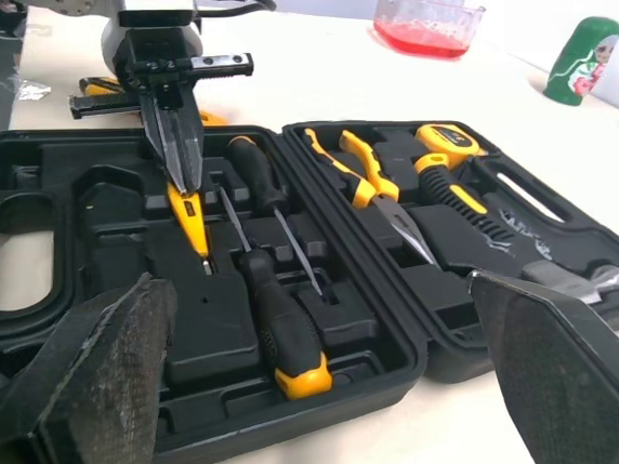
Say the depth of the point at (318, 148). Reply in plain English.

I'd say 31.7 cm.

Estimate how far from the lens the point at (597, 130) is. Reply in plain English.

The depth is 56.3 cm.

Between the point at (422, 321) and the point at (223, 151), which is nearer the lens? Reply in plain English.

That's the point at (422, 321).

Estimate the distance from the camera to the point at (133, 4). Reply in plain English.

Somewhere near 22.2 cm.

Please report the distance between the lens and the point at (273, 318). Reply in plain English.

Looks like 18.7 cm.

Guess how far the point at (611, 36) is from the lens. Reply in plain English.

I'd estimate 58.4 cm.

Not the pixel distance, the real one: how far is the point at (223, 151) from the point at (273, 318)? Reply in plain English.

About 17.3 cm.

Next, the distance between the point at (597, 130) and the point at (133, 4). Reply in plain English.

approx 58.0 cm

